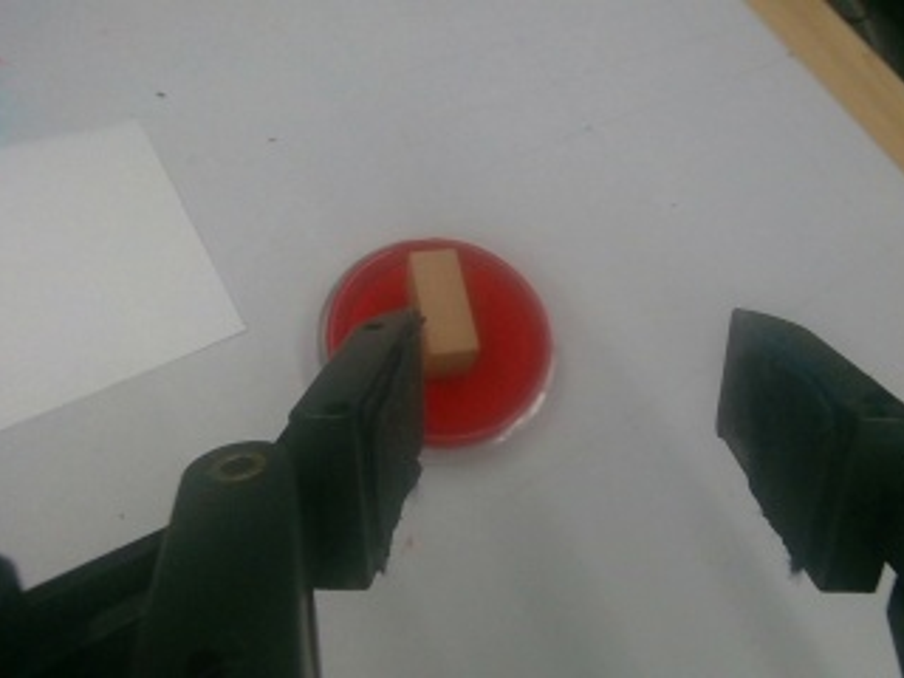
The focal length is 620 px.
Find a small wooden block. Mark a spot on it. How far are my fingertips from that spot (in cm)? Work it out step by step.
Where the fingertips would meet: pixel (573, 374), depth ≈ 11.2 cm
Small wooden block: pixel (436, 272), depth ≈ 19.0 cm
Forward = object depth - fingertip depth = 19.0 - 11.2 = 7.8 cm
Right of the fingertips ≈ -3.6 cm
Down from the fingertips ≈ -2.7 cm
Straight-line distance = sqrt(forward^2 + right^2 + down^2) = sqrt(7.8^2 + (-3.6)^2 + (-2.7)^2) = 9.0 cm
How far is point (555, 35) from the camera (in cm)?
30.5
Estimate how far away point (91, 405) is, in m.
0.185
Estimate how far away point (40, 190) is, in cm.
20.9
